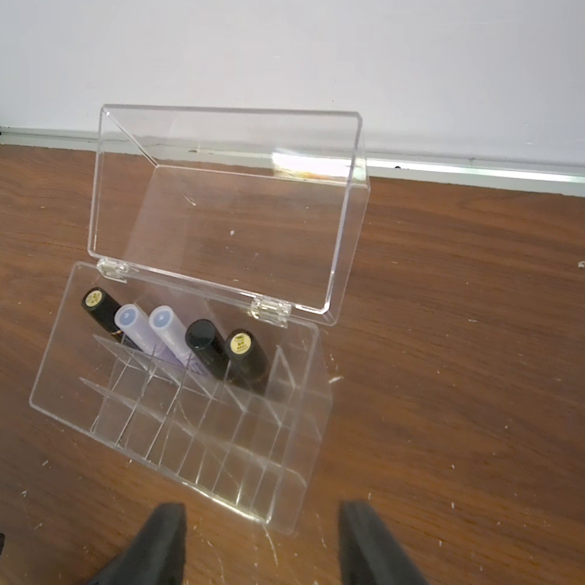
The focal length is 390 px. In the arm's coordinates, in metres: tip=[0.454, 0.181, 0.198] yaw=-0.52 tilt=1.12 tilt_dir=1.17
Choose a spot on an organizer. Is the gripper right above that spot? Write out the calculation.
Organizer: pixel (211, 468)
Where the gripper would land: (312, 577)
Offset right in the picture ≈ -0.066 m
Offset up in the picture ≈ 0.060 m
Picture right, in the arm's axes = (cos(yaw), sin(yaw)) = (cos(-0.52), sin(-0.52)) = (0.868, -0.497)
Picture up, in the arm's axes = (-sin(yaw), cos(yaw)) = (0.497, 0.868)
Move = offset right × picture right + offset up × picture up = -0.066 × (0.868, -0.497) + 0.060 × (0.497, 0.868) = (-0.027, 0.085) m
New position = tip + move = (0.454, 0.181) + (-0.027, 0.085) = (0.427, 0.266) m
Distance to move = √((-0.027)² + 0.085²) = 0.089 m
Lined up (within 0.02 m)? 0.089 ≥ 0.02, so no
